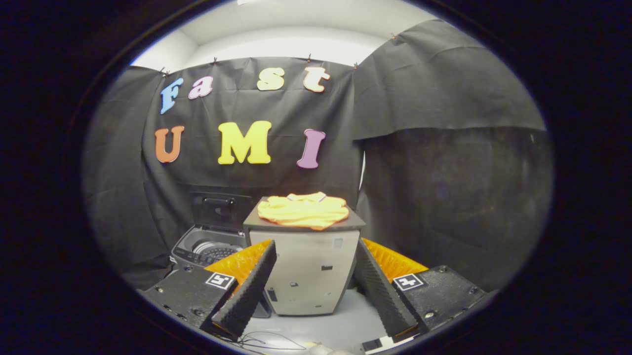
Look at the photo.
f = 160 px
What depth would a depth sensor at the camera report for the grey cabinet, in cm? (Use n/a if it's out of view.)

I'd estimate 46.9 centimeters.

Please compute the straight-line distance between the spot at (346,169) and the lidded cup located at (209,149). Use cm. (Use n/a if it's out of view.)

n/a

Locate a small top-loading washing machine with one point. (Use n/a if it's out of view.)

(210,246)

Ranking the spot at (356,112) and the spot at (441,237) by distance from the camera, which comes out farther?

The spot at (356,112) is more distant.

